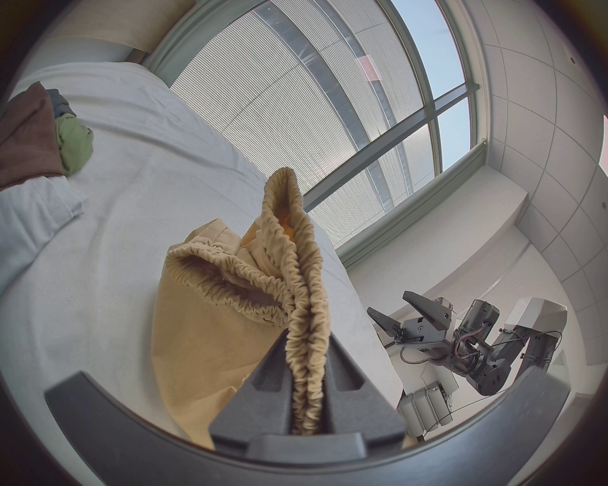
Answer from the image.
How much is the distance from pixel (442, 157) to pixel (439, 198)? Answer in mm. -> around 501 millimeters
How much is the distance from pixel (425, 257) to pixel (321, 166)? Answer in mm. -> around 1465 millimeters
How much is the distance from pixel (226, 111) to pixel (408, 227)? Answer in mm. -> around 2102 millimeters
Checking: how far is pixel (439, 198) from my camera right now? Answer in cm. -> around 163.0 centimeters
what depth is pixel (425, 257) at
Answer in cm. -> around 155.3 centimeters
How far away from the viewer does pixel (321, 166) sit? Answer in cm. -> around 129.0 centimeters
